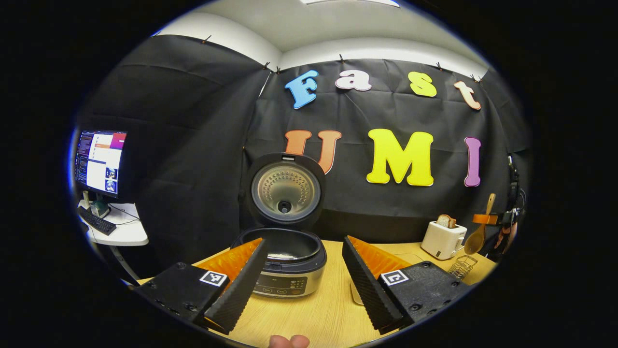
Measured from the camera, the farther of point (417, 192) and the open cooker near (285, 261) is point (417, 192).
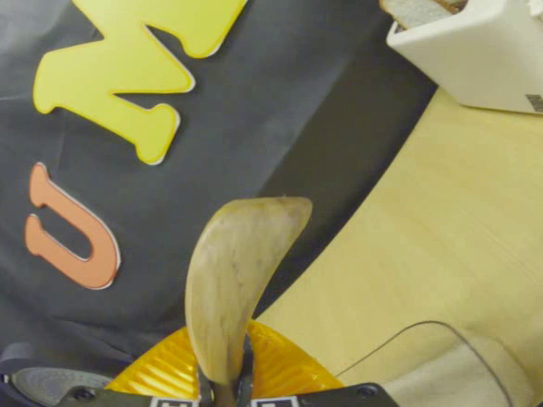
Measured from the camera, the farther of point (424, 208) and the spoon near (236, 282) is point (424, 208).
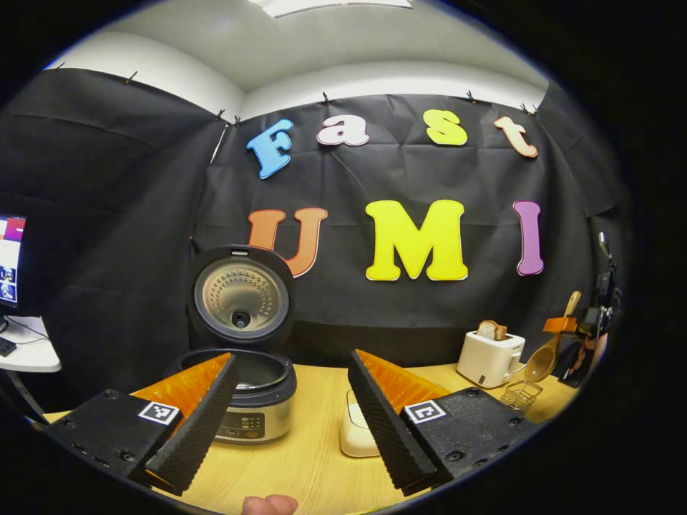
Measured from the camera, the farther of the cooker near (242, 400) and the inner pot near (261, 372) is the inner pot.
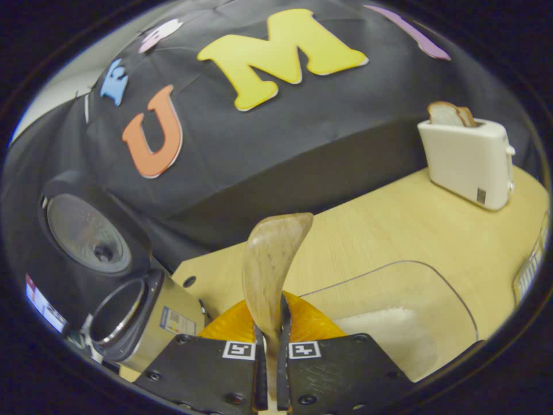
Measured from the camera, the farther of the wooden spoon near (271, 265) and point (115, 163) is point (115, 163).
